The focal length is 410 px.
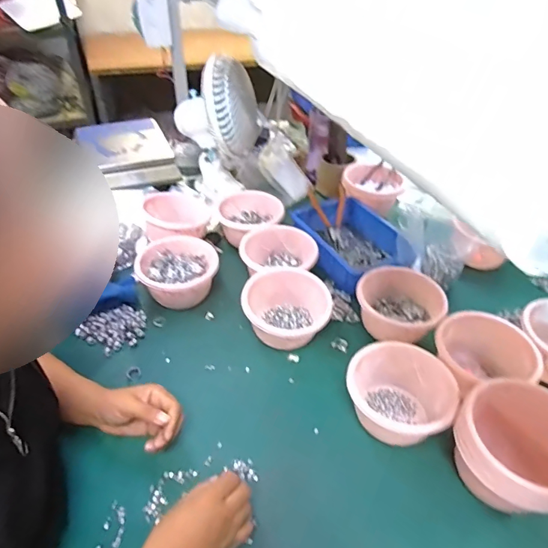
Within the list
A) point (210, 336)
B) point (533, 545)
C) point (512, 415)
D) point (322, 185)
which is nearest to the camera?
point (533, 545)

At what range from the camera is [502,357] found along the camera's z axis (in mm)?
650

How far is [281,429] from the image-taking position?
60.9 centimetres

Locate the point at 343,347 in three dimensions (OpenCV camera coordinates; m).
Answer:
(0.123, 0.130, 0.727)

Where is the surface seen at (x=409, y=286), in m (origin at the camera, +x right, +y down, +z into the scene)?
(0.256, 0.023, 0.778)

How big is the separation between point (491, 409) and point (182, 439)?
44.5cm

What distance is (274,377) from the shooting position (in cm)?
67.7

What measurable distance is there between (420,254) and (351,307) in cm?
19.0

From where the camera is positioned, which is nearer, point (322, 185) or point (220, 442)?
point (220, 442)

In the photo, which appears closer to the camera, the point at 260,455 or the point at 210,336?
the point at 260,455

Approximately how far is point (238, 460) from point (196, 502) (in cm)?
13.8

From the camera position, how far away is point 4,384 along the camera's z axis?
415 millimetres

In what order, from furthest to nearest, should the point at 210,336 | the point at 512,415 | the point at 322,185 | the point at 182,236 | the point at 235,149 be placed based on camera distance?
the point at 322,185
the point at 235,149
the point at 182,236
the point at 210,336
the point at 512,415

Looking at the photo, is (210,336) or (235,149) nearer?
(210,336)

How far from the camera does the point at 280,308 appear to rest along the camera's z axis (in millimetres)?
774

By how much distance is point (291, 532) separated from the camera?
0.504 m

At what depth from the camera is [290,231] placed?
86.0 cm

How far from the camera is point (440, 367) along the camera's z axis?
0.587 metres

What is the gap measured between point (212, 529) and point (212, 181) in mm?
843

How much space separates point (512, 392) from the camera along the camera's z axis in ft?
1.880

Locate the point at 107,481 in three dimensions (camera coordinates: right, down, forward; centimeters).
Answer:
(-22.1, 27.6, 53.6)

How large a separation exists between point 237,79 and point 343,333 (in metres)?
0.587

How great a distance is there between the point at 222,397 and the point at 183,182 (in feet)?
2.151
